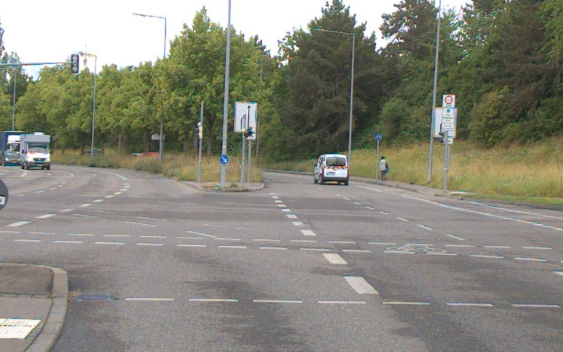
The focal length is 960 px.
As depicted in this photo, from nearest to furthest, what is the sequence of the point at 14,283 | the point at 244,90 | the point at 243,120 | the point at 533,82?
the point at 14,283 < the point at 243,120 < the point at 244,90 < the point at 533,82

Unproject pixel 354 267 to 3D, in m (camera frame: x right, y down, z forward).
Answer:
(1.01, 1.20, 13.37)

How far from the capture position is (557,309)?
9.96 meters

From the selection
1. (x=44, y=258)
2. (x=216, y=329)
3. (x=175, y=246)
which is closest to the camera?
(x=216, y=329)

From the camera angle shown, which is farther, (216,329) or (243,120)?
(243,120)

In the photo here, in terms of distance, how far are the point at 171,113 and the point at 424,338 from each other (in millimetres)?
58049

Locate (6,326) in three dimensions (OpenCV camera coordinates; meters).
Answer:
(-2.35, 1.22, 8.23)

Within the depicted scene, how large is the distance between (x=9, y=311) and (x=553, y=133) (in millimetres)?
63891

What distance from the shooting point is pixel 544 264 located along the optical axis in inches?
561

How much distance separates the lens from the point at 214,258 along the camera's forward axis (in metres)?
14.0

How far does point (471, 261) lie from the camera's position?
14624mm

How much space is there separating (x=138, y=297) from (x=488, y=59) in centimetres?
6891

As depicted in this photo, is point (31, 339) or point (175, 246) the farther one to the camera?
point (175, 246)

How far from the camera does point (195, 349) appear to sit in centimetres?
761

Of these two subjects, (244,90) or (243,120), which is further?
(244,90)

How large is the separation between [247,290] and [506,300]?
2863 millimetres

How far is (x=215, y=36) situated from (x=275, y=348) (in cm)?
5497

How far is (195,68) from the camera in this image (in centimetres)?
6262

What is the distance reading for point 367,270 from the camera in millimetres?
13139

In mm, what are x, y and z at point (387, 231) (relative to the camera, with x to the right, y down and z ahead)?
(2269, 1139, 20699)

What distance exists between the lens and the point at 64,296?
33.0 ft

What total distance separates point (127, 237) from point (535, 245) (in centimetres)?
740

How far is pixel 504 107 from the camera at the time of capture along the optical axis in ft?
233
